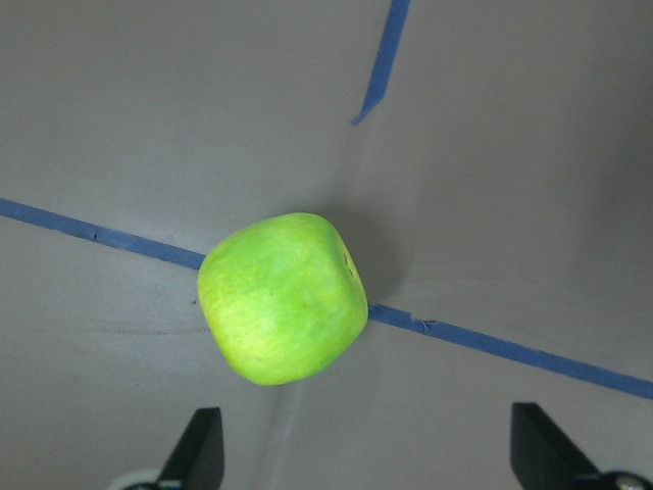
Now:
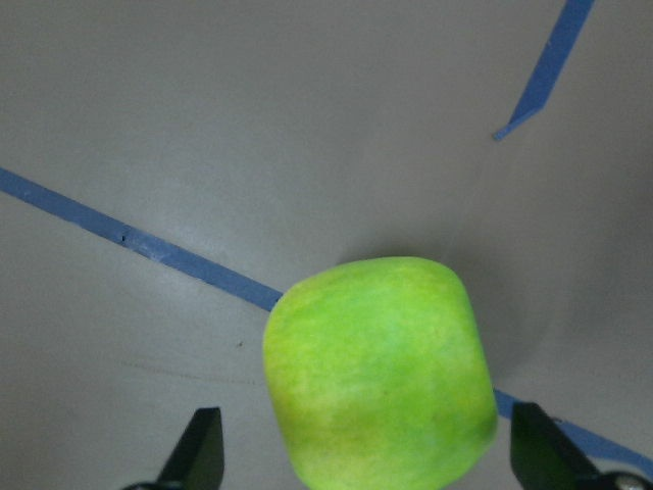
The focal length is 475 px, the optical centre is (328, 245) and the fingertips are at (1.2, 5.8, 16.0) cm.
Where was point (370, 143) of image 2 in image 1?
[266, 138]
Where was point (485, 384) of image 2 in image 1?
[339, 282]
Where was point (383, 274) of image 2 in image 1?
[269, 223]
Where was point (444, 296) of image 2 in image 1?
[308, 231]
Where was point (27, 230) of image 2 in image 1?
[20, 240]
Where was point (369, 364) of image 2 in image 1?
[259, 278]
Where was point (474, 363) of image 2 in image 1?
[330, 269]
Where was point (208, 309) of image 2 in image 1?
[166, 280]
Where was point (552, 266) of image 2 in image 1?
[409, 210]
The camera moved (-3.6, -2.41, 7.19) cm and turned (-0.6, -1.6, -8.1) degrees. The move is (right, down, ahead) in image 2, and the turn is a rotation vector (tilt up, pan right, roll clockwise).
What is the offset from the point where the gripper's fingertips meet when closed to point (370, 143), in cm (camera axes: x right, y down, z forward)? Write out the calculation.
Match in image 1: (266, 138)
Lens distortion: small
Corrected for the turn = (266, 138) rotated by (0.6, 1.6, 8.1) degrees = (295, 126)
Shift in x = 295 - 370 = -75 px
Pixels from centre = 295 - 328 = -33 px
Depth = (focal length * move right - pixels from centre * move ahead) / shift = (475 * (-3.6) - (-33) * 7.19) / (-75) = (-1710 - (-237.27)) / (-75) = -1472.73 / (-75) = 19.6 cm
Right of the camera = (x - centre x) * depth / focal length = (370 - 328) * 19.6 / 475 = 1.7 cm
Down from the camera = (y - centre y) * depth / focal length = (143 - 245) * 19.6 / 475 = -4.2 cm
Offset = (right, down, depth) - fingertips = (1.7, -4.2, 19.6) - (1.2, 5.8, 16.0) = (0.5, -10.0, 3.6) cm
If I closed now, would that point be between the fingertips? no
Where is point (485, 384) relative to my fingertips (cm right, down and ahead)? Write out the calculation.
Match in image 1: (339, 282)
Lens distortion: small
Corrected for the turn = (339, 282) rotated by (0.6, 1.6, 8.1) degrees = (347, 279)
Shift in x = 347 - 485 = -138 px
Pixels from centre = 347 - 328 = 19 px
Depth = (focal length * move right - pixels from centre * move ahead) / shift = (475 * (-3.6) - 19 * 7.19) / (-138) = (-1710 - 136.61) / (-138) = -1846.61 / (-138) = 13.4 cm
Right of the camera = (x - centre x) * depth / focal length = (485 - 328) * 13.4 / 475 = 4.4 cm
Down from the camera = (y - centre y) * depth / focal length = (384 - 245) * 13.4 / 475 = 3.9 cm
Offset = (right, down, depth) - fingertips = (4.4, 3.9, 13.4) - (1.2, 5.8, 16.0) = (3.2, -1.9, -2.6) cm
If I closed now, would that point be between the fingertips? no
